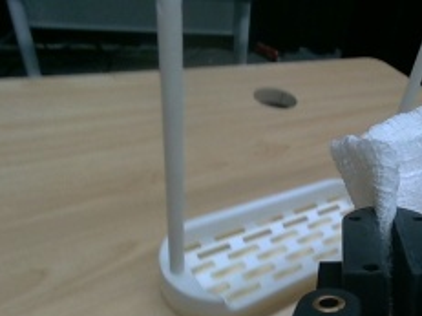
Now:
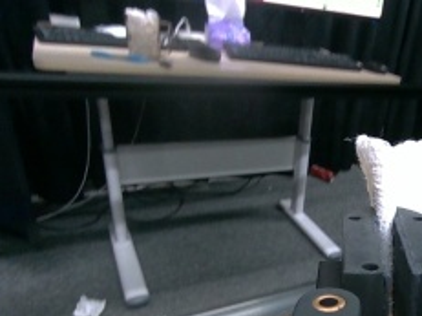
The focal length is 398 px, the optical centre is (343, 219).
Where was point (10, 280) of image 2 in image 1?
out of view
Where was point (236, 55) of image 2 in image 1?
out of view
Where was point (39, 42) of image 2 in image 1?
out of view
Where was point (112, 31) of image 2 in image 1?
out of view
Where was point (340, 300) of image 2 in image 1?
on the gripper
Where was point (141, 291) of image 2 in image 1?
hidden
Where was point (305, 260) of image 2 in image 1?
hidden
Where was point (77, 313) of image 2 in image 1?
out of view
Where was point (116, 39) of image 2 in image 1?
out of view
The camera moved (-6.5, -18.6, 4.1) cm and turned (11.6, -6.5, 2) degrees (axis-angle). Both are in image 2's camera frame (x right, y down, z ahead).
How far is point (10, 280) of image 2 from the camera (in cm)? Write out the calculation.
Same point in image 1: out of view, so can't triangulate
Depth ≈ 127.5 cm
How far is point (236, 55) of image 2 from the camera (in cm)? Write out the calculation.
Same point in image 1: out of view, so can't triangulate
Depth ≈ 115.4 cm
